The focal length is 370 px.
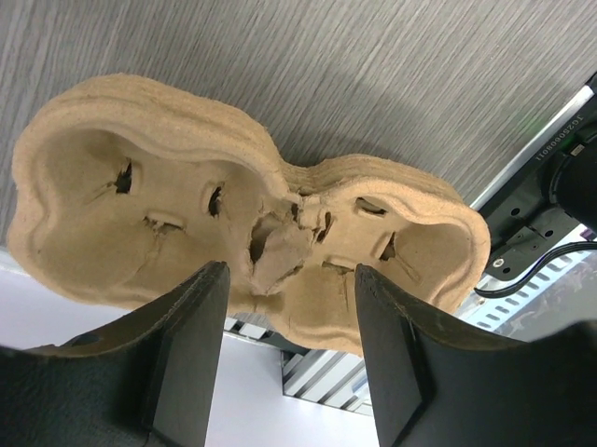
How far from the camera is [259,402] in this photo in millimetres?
344

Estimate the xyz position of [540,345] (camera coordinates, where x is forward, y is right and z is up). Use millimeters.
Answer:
(41, 27, -14)

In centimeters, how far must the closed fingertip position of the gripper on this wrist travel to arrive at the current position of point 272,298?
3.7

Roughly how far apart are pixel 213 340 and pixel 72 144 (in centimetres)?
8.8

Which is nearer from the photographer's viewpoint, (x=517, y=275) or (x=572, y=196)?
(x=572, y=196)

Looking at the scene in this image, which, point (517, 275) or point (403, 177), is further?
point (517, 275)

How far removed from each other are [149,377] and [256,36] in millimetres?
164

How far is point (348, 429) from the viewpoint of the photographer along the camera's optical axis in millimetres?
379

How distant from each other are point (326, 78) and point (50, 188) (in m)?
0.138

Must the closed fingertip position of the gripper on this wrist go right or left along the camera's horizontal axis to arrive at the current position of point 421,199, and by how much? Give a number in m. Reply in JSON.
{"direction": "right", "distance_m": 0.056}

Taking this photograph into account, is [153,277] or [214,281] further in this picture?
[153,277]

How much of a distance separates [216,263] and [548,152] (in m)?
0.218

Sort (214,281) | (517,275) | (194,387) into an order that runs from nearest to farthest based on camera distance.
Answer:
(194,387)
(214,281)
(517,275)

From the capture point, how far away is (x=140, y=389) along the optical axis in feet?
0.216

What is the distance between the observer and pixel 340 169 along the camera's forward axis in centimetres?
16.3

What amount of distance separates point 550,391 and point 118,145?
0.168 metres

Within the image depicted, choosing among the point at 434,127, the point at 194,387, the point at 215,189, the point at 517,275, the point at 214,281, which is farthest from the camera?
the point at 517,275

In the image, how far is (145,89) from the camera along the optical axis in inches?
5.46

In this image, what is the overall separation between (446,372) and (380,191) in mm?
101

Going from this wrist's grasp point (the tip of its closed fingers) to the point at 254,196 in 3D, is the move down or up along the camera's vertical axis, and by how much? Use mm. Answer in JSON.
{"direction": "up", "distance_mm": 31}

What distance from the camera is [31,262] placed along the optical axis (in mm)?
152

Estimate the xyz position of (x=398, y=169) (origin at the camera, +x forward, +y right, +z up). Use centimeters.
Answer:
(17.0, 4.6, 2.6)

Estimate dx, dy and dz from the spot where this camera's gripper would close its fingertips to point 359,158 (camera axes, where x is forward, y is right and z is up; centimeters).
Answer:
(2.1, 3.1, 4.9)

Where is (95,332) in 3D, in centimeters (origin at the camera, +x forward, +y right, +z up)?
(8.0, -4.5, -2.4)

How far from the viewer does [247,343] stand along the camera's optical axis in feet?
1.194

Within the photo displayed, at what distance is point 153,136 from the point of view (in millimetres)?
128

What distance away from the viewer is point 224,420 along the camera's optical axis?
1.024ft
